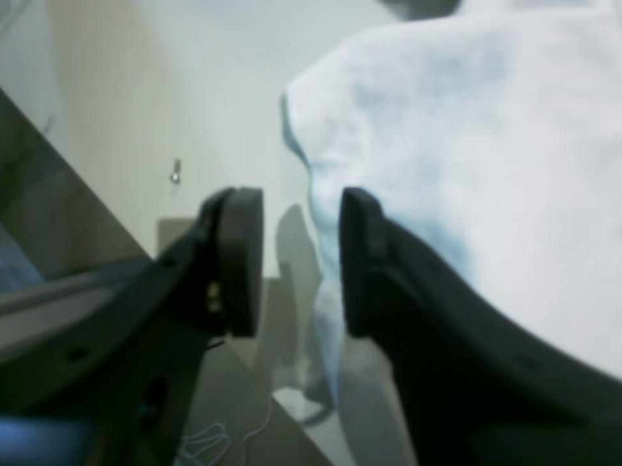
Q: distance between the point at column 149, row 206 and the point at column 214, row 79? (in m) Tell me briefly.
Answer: About 0.080 m.
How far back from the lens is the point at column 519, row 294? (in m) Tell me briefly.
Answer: It's roughly 0.129 m from the lens.
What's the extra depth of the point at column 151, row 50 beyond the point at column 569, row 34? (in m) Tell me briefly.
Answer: Around 0.064 m deeper.
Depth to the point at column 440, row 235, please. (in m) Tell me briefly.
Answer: About 0.128 m from the camera.
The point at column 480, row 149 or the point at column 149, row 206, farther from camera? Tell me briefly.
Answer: The point at column 149, row 206 is the more distant one.
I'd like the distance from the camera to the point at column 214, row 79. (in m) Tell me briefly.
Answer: It's about 0.181 m away.
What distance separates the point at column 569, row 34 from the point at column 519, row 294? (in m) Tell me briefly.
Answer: They're about 0.094 m apart.
